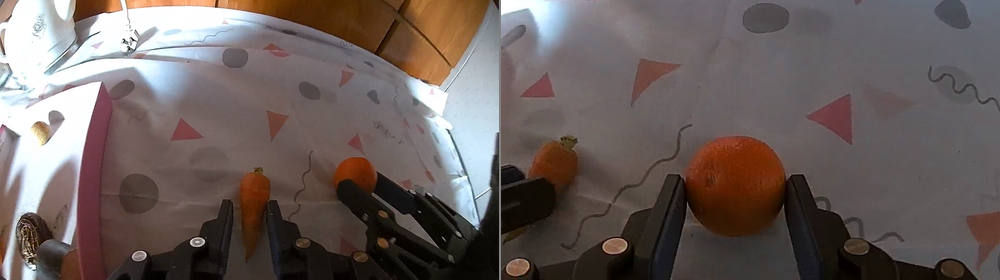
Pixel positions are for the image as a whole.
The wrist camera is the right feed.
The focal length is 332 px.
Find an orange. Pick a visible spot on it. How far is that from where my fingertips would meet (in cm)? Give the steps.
Where the fingertips would meet: at (736, 184), depth ≈ 12.9 cm
Orange: at (736, 185), depth ≈ 10.7 cm
Forward = object depth - fingertip depth = 10.7 - 12.9 = -2.2 cm
Right of the fingertips ≈ 0.0 cm
Down from the fingertips ≈ -0.6 cm
Distance = √(forward² + right² + down²) = √((-2.2)² + 0.0² + (-0.6)²) = 2.3 cm
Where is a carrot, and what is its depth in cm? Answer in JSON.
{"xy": [556, 161], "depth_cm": 14.0}
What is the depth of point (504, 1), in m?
0.260
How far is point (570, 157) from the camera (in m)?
0.146
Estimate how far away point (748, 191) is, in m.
0.106
